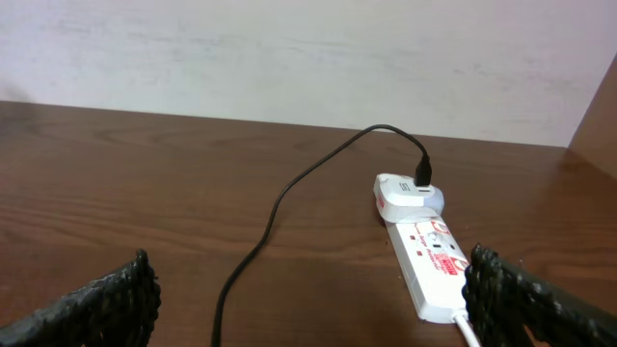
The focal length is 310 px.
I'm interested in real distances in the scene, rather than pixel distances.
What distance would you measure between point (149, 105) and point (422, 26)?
52.3 centimetres

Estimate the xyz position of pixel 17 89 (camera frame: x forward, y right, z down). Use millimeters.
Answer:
(587, -545, -157)

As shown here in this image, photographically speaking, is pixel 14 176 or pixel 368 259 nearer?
pixel 368 259

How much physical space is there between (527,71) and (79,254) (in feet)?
2.438

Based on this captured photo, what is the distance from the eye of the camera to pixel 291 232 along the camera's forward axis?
363 mm

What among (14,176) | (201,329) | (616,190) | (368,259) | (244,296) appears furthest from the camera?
(616,190)

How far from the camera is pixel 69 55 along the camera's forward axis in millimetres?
556

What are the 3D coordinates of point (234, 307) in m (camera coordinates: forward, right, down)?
(0.275, -0.063, 0.120)

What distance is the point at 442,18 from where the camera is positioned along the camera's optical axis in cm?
53.0

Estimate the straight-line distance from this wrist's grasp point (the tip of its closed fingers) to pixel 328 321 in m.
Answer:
0.201

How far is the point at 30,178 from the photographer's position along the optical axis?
0.417 m

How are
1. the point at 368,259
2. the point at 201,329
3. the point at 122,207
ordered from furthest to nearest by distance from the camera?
the point at 122,207 → the point at 368,259 → the point at 201,329

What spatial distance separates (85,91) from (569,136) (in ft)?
3.178

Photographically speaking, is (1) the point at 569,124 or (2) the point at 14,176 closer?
(2) the point at 14,176

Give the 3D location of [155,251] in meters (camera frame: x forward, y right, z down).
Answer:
(0.325, -0.157, 0.082)

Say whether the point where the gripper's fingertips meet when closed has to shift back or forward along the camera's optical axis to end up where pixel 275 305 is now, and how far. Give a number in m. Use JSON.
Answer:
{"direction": "forward", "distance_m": 0.186}

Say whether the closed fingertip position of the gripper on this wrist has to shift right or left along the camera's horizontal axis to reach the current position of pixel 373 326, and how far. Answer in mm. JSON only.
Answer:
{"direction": "right", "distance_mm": 59}

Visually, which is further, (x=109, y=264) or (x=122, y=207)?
(x=122, y=207)

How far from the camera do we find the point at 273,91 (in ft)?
1.942

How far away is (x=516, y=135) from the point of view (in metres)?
0.640

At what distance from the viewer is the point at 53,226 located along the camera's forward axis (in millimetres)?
343

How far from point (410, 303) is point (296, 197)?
0.193 metres

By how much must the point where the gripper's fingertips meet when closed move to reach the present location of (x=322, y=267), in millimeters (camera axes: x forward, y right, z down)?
(227, 17, 63)

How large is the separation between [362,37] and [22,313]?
0.563 meters

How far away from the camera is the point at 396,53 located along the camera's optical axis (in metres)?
0.559

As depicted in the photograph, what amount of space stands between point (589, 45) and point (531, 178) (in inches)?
10.67

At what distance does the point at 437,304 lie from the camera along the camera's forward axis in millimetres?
270
